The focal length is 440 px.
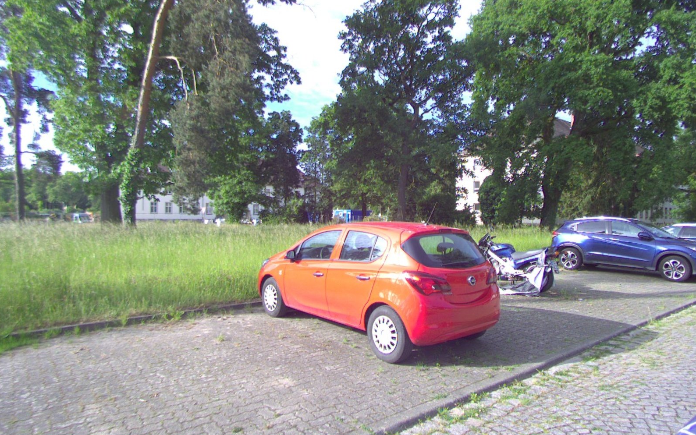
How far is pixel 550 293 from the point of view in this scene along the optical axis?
8.76 meters

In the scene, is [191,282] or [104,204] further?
[104,204]

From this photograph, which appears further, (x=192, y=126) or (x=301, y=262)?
(x=192, y=126)

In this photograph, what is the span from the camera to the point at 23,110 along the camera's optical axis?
1507 inches

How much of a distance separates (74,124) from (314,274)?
2432 cm

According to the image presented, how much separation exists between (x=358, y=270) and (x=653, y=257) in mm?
10262

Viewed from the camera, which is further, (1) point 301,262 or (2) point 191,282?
(2) point 191,282

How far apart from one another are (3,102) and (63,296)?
39148mm

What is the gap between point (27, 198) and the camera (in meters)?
35.9

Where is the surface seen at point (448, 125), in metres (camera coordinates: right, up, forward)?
(6.39, 5.70, 27.86)

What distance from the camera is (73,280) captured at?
267 inches

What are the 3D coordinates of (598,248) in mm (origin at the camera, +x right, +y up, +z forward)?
(7235, -856, 12639)

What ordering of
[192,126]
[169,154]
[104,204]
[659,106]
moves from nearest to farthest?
[192,126] → [169,154] → [104,204] → [659,106]

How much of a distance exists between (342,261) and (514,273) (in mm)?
5254

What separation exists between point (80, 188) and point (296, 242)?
24291 millimetres

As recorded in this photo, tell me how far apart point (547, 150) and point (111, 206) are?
29156 mm

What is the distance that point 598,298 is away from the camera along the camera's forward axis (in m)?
8.32

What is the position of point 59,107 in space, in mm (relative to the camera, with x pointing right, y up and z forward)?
(-15830, 5804, 23683)

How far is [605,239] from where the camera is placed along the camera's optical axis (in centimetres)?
1253

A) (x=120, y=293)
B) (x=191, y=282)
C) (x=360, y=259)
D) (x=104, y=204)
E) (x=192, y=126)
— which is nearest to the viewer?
(x=360, y=259)

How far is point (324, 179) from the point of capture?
5139cm

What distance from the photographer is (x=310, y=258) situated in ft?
19.6

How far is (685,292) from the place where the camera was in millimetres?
9018
